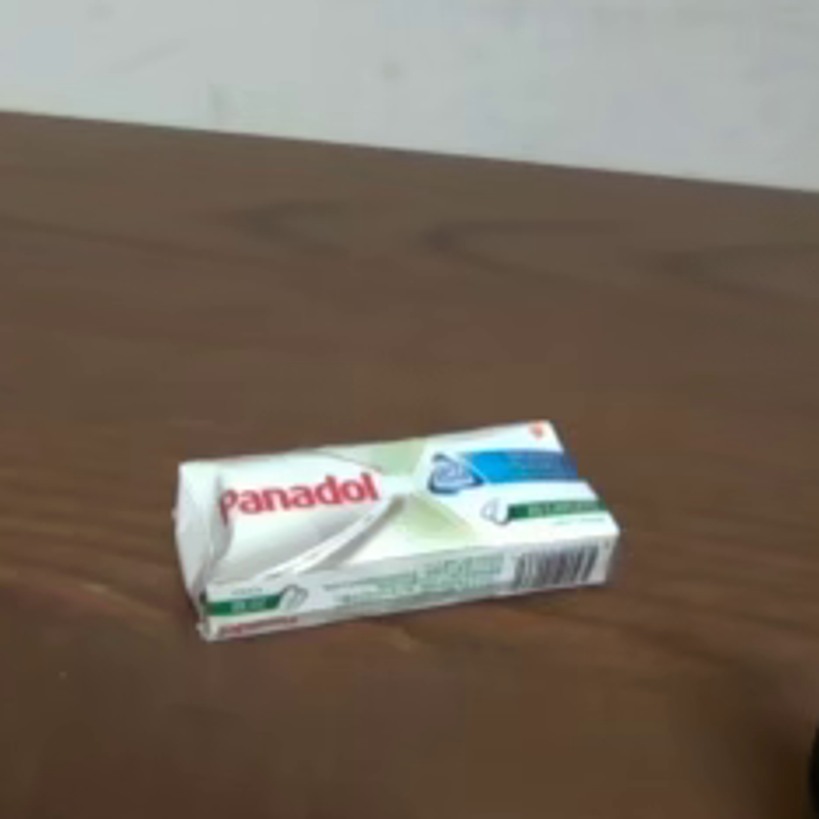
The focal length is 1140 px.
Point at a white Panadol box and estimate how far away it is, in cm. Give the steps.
Location: (355, 530)
Opposite edges: (178, 554), (597, 494)
Size in the image = √((597 - 178)² + (554 - 494)²) = 423 px
Physical size ≈ 12.3 cm
Distance = focal length × physical size / size in the image = 1140 × 12.3 / 423 = 33.1 cm
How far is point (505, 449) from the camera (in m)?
0.35
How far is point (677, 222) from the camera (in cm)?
56.2
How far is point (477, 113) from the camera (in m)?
0.59
